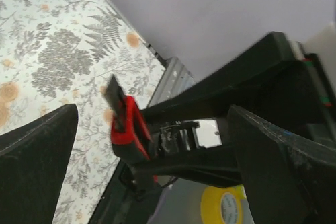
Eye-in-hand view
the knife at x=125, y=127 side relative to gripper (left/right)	left
